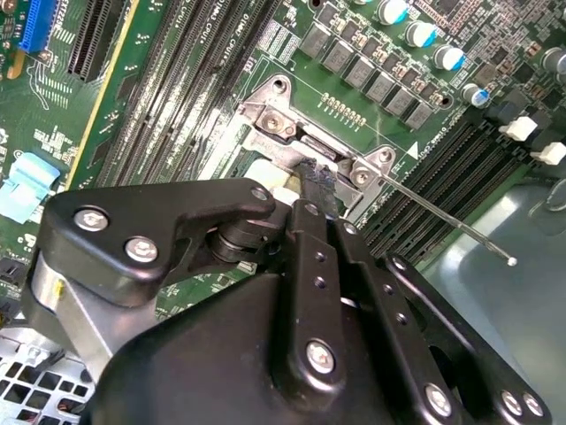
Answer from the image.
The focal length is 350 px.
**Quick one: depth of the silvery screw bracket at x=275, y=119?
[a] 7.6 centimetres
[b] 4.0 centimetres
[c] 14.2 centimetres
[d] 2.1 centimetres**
c

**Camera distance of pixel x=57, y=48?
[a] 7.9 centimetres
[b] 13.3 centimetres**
b

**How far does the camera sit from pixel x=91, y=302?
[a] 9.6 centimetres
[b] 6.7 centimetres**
b

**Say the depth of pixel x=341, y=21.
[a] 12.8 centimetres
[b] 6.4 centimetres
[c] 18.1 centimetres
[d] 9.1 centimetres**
a

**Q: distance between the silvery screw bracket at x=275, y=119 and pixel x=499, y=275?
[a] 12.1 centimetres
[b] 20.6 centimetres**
a

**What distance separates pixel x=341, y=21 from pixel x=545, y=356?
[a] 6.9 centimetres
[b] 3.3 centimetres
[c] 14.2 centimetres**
c

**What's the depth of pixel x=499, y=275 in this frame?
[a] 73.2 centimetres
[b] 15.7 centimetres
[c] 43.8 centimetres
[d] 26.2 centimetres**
b

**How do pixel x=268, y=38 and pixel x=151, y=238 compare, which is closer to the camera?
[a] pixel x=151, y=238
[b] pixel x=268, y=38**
a

